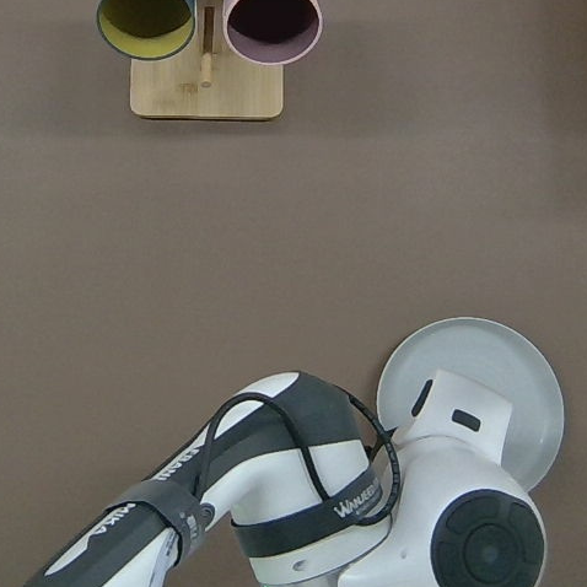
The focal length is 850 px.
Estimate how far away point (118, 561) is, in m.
0.437
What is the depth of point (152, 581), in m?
0.443
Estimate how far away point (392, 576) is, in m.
0.492
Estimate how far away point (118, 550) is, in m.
0.440
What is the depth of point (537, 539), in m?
0.490
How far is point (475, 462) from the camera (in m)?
0.528
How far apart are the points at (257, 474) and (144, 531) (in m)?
0.083
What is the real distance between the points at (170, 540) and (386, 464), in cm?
21.0
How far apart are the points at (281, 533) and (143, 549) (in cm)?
10.4
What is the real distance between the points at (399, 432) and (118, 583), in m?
0.277
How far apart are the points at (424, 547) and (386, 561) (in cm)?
2.9
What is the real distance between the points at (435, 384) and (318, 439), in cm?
15.4
